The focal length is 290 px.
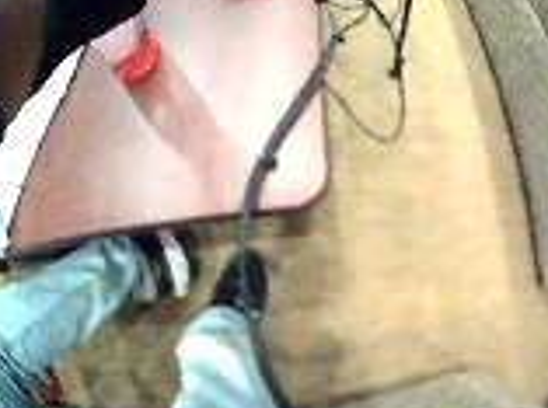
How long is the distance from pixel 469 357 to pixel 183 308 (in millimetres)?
841

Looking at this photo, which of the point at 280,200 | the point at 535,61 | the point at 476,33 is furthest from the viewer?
the point at 476,33

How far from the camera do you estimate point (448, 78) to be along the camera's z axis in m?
0.802

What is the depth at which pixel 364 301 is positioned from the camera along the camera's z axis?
70.4 cm

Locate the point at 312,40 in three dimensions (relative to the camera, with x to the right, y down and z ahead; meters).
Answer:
(0.032, -0.188, 0.294)

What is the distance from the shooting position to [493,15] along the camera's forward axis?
27.77 inches

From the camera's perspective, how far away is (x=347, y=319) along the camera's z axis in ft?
2.298

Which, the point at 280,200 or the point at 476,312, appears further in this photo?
the point at 476,312

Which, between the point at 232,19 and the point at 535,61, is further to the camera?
the point at 535,61

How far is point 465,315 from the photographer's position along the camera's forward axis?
0.659 metres

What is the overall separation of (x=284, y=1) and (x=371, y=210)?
584 millimetres

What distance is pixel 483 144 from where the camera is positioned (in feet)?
2.446

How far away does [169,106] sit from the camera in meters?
0.284

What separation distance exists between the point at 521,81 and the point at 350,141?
0.651 meters

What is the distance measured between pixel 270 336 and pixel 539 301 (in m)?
0.894

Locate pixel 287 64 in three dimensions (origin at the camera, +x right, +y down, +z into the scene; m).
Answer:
(0.007, -0.150, 0.289)

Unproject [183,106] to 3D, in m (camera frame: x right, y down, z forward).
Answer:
(-0.099, -0.098, 0.284)

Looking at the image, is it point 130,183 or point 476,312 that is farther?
point 476,312

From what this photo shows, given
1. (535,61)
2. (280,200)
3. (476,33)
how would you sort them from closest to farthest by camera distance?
1. (280,200)
2. (535,61)
3. (476,33)

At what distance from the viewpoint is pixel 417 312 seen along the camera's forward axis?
0.682 metres

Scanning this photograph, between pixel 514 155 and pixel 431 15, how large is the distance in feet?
2.180

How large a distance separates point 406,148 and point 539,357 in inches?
35.40

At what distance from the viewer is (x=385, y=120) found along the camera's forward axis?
30.65 inches
